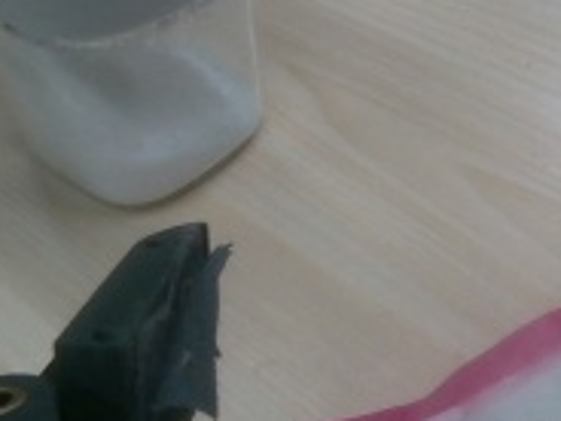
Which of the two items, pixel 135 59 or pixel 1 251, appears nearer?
pixel 135 59

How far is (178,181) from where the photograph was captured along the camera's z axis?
223mm

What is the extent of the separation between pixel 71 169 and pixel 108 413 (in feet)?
0.55

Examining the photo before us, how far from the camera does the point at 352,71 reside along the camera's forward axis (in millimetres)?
269

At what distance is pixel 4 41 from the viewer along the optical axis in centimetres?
18.7

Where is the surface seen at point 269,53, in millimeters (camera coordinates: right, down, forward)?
(-4, -65, 280)

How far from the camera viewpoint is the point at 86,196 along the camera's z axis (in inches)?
9.12

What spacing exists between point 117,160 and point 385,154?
0.304 feet

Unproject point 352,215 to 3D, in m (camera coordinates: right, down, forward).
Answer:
(0.024, 0.002, 0.220)

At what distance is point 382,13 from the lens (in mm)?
296

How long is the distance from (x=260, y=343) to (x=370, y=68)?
13.2 centimetres

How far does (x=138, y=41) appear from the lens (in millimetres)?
180

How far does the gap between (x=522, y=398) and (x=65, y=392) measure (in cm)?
10.5

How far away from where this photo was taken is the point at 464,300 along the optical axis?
0.644 ft

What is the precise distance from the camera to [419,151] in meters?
0.24

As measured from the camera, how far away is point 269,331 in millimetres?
193

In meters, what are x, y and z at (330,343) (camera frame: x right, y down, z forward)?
(0.015, 0.038, 0.189)

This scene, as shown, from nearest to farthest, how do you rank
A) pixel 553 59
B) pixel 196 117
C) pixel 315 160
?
pixel 196 117, pixel 315 160, pixel 553 59

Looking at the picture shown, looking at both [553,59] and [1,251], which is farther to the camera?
[553,59]

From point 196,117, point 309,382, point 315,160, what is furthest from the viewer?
point 315,160

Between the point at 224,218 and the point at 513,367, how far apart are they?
106 mm

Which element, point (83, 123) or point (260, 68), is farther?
point (260, 68)

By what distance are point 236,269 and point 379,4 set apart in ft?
0.52
